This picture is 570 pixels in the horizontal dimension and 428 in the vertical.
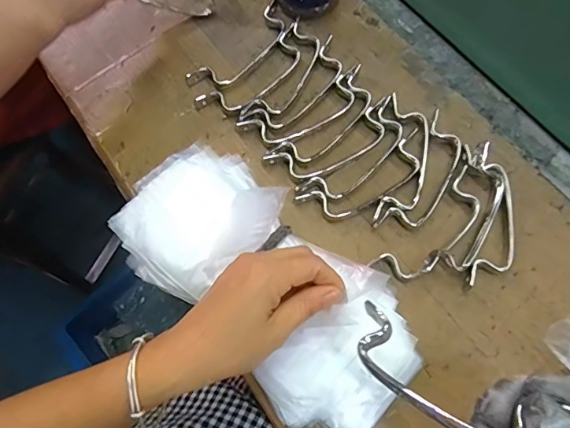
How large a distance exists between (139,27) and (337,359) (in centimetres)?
39.8

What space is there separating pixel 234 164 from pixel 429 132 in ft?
0.602

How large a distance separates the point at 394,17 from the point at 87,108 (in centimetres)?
33.4

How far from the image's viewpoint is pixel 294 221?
40.3 centimetres

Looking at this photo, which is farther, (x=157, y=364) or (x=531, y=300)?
(x=531, y=300)

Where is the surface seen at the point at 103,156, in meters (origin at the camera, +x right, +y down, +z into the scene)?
(-0.181, -0.057, 0.452)

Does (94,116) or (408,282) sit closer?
(408,282)

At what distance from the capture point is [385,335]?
0.287 m

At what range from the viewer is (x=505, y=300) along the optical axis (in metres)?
0.375

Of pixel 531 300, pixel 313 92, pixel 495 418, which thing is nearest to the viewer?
pixel 495 418

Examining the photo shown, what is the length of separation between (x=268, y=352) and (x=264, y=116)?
0.231 metres

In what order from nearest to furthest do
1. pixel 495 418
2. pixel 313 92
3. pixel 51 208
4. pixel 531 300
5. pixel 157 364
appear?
1. pixel 495 418
2. pixel 157 364
3. pixel 531 300
4. pixel 313 92
5. pixel 51 208

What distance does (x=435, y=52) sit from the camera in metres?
0.460

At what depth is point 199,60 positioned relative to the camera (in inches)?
18.84

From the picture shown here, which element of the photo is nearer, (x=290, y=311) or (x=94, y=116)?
(x=290, y=311)

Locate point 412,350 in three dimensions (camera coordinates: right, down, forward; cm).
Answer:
(10.0, 10.7, 35.7)

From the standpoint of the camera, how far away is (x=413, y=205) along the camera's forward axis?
0.400 meters

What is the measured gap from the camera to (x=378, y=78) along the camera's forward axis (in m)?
0.454

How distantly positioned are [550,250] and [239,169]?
0.278 m

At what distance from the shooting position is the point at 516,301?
1.228 feet

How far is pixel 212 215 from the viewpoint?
38.2cm

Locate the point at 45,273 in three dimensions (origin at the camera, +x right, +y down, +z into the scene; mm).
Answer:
(-657, 163, 1245)

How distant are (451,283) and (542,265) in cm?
7.8
